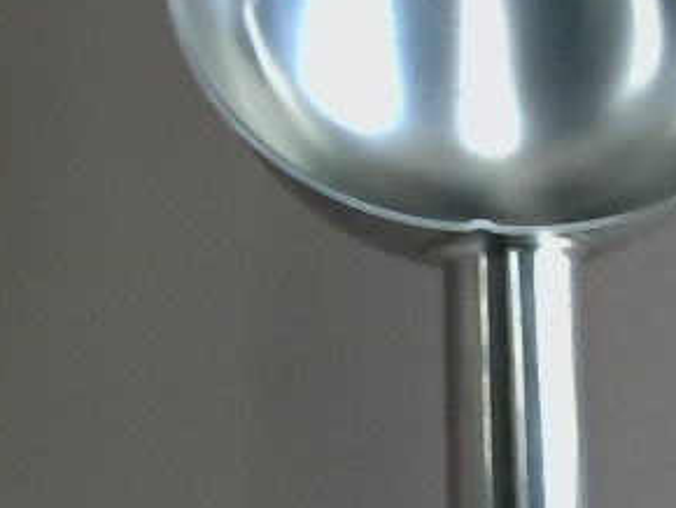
Depth to the point at (82, 315), please. Use mm. Return JSON.
Answer:
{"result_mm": 300}
Depth to the point at (336, 131), please. Use mm. Return JSON.
Answer:
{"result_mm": 136}
Depth to the point at (614, 10), please. Use mm. Return JSON.
Answer:
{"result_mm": 137}
Depth to the point at (136, 245), please. Use mm. Return JSON.
Answer:
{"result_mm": 298}
